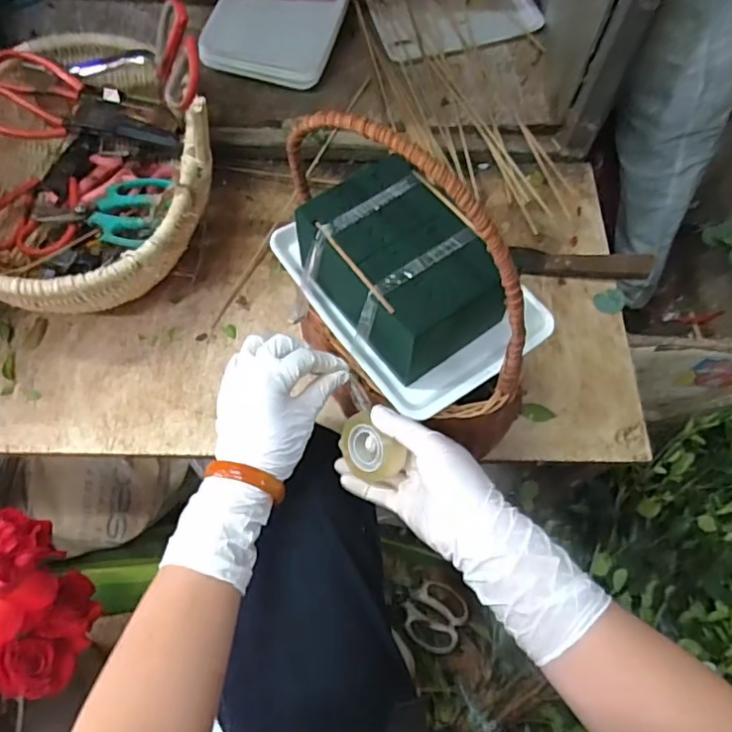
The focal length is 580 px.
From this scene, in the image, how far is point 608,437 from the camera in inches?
24.36

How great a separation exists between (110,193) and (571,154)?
23.42 inches

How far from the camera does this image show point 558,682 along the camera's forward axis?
0.358 m

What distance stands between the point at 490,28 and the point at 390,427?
28.31 inches

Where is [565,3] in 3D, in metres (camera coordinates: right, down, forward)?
(0.270, -0.489, 0.779)

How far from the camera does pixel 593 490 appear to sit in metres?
0.842

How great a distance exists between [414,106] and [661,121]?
0.352m

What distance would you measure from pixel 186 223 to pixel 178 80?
6.98 inches

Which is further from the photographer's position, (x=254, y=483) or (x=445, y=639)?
(x=445, y=639)

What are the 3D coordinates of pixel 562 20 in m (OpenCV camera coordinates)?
(0.269, -0.472, 0.787)

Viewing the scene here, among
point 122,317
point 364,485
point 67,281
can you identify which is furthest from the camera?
point 122,317

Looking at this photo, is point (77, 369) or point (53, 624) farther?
point (77, 369)

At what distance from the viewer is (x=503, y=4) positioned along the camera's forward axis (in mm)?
888

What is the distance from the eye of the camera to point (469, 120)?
78.1cm

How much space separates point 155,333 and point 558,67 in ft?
2.156

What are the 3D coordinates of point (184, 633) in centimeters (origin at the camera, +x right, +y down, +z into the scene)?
(-10.9, 16.1, 34.7)

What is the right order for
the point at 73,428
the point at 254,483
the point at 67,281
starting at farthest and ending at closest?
the point at 73,428 → the point at 67,281 → the point at 254,483

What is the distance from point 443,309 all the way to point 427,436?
94 mm

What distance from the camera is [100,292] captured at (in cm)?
55.2

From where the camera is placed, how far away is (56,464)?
78.0 centimetres

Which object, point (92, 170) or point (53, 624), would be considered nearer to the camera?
point (53, 624)

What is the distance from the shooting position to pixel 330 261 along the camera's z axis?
0.467m

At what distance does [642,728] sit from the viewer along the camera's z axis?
0.318 m
